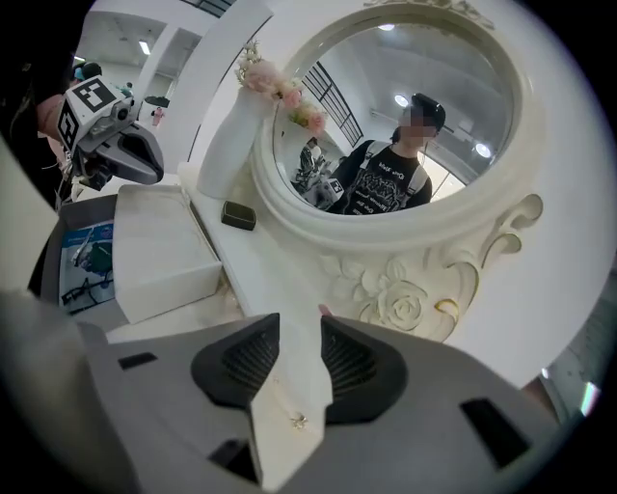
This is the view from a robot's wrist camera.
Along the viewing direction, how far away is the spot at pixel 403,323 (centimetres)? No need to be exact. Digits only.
15
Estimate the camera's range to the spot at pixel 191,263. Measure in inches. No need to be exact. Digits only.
7
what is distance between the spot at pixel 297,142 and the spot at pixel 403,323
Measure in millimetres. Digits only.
442
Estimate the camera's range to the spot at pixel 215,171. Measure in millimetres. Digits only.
256
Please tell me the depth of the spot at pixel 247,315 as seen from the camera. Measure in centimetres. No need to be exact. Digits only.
15
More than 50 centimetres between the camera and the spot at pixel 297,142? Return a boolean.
false
